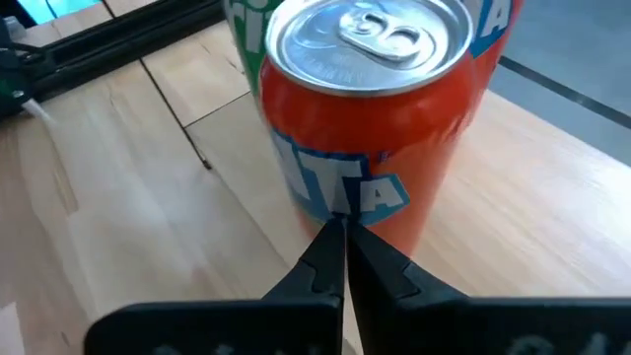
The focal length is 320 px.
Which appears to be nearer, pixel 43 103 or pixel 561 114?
pixel 43 103

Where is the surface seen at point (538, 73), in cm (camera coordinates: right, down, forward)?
(101.3, -48.6, 147.6)

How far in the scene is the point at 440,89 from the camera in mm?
86

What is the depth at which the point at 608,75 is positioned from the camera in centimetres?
143.1

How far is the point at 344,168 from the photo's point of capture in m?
0.092

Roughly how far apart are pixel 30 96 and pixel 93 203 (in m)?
0.164

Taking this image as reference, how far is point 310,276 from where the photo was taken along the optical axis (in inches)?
2.61

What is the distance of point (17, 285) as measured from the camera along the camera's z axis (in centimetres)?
22.8

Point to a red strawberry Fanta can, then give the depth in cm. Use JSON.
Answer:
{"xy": [370, 117], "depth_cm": 8.2}

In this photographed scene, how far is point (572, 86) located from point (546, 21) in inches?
21.09

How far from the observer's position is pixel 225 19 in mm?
417

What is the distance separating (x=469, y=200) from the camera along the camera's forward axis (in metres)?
0.191

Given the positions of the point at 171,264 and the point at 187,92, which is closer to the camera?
the point at 171,264

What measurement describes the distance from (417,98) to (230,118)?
0.186m

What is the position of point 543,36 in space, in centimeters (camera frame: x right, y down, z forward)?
(114.6, -72.6, 163.1)

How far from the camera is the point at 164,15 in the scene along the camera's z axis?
407 mm

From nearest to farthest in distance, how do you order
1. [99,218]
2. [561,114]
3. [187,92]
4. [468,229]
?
[468,229]
[99,218]
[187,92]
[561,114]

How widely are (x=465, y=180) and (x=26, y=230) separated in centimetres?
33.5
